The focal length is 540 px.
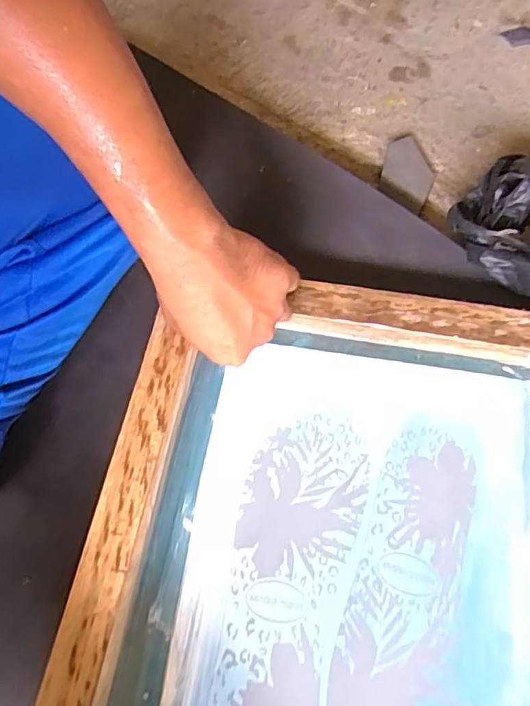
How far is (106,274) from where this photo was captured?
447mm

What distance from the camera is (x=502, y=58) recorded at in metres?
0.621

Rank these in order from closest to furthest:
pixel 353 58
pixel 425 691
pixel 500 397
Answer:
pixel 425 691 → pixel 500 397 → pixel 353 58

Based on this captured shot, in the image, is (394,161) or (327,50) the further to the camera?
(327,50)

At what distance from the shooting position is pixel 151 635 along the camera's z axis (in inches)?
17.04

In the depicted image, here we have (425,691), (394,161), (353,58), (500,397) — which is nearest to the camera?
(425,691)

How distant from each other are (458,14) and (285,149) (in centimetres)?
34.6

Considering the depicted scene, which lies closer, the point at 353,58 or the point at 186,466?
the point at 186,466

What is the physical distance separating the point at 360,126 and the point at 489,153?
0.154m

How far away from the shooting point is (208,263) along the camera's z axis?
0.363 m

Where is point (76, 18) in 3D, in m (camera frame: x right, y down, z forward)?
(-0.108, -0.192, 0.288)

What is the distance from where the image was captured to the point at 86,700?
39.1 centimetres

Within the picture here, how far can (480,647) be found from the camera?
0.412 metres

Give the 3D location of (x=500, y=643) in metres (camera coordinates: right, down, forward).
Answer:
(0.167, 0.199, 0.411)

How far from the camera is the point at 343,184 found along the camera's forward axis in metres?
0.537

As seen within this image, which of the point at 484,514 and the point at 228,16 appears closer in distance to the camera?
the point at 484,514

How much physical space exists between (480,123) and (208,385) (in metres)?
0.442

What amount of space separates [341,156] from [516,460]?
0.369m

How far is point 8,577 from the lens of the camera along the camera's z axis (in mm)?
467

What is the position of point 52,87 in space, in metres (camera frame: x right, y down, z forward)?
(-0.122, -0.154, 0.297)

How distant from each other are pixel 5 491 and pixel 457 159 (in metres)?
0.553

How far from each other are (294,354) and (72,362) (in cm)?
19.7

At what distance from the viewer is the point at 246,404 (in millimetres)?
483
